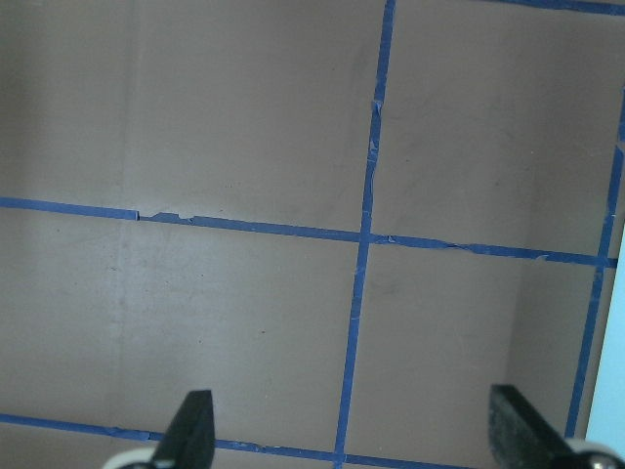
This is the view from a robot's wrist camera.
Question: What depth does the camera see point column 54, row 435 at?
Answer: 49.9 centimetres

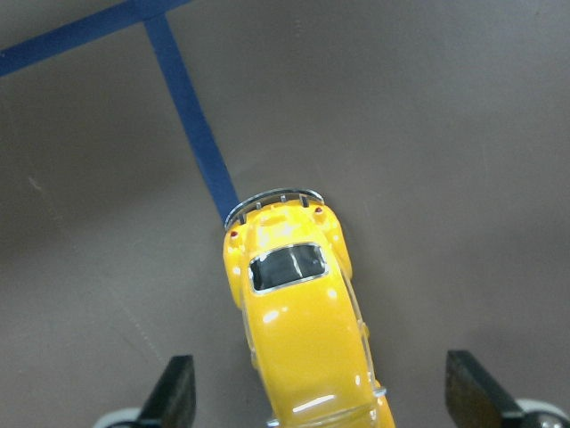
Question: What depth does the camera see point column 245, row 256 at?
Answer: 14.8 centimetres

